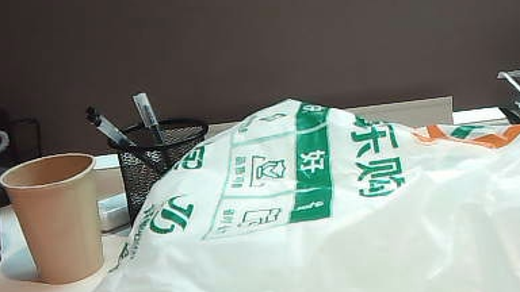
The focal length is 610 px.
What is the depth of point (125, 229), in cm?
60.9
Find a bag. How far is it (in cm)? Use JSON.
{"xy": [439, 284], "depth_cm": 28.4}
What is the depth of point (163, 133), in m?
0.616
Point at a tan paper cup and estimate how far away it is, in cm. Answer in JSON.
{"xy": [50, 189], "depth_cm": 48.2}
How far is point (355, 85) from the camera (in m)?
0.785
